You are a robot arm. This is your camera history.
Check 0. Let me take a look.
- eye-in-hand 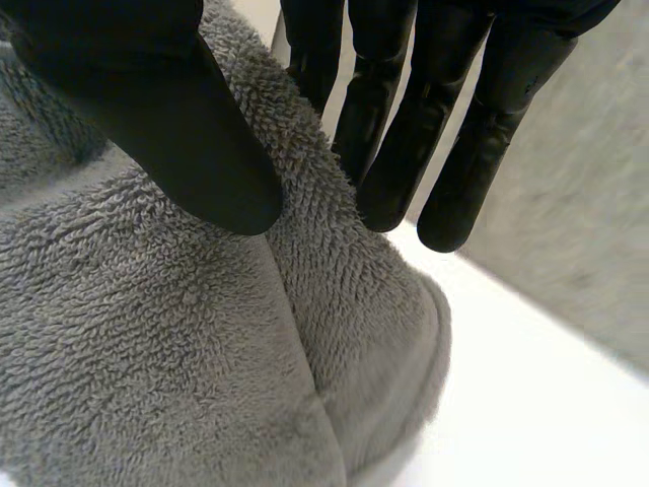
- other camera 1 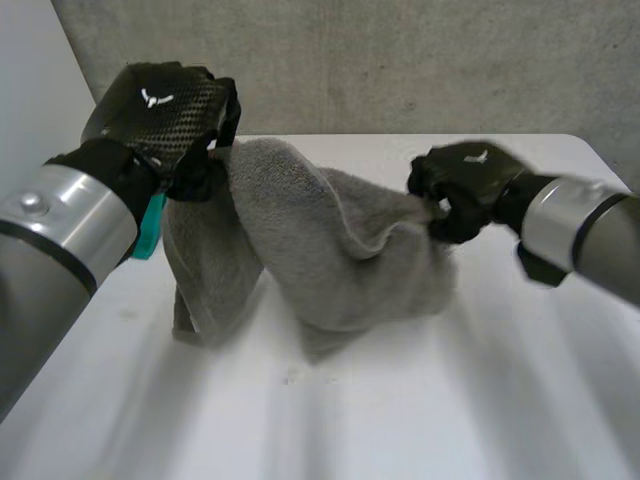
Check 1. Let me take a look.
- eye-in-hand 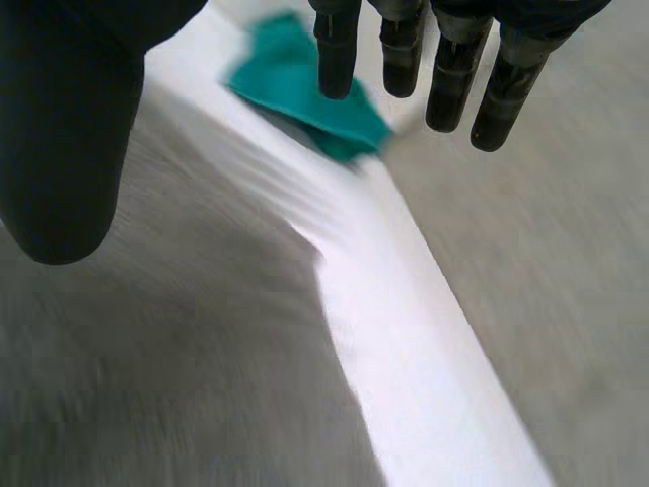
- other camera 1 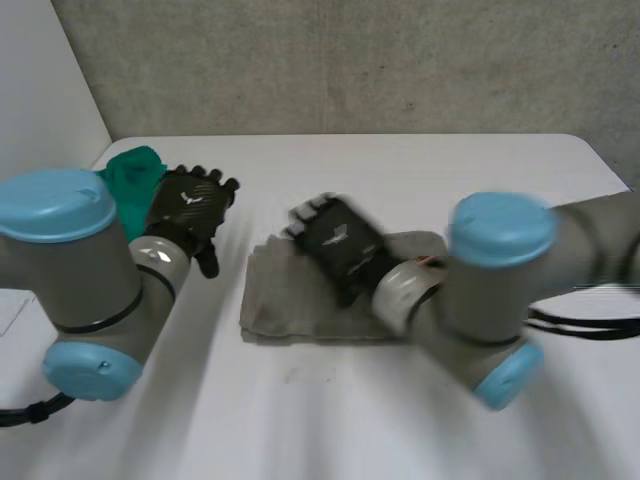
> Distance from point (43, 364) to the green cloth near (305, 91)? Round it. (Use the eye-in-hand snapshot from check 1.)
41 centimetres.
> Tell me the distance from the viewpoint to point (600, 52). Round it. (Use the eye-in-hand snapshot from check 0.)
53 centimetres.
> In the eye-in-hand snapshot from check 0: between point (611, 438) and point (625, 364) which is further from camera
Point (625, 364).
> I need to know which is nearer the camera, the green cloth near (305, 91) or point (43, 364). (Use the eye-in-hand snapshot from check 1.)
Point (43, 364).
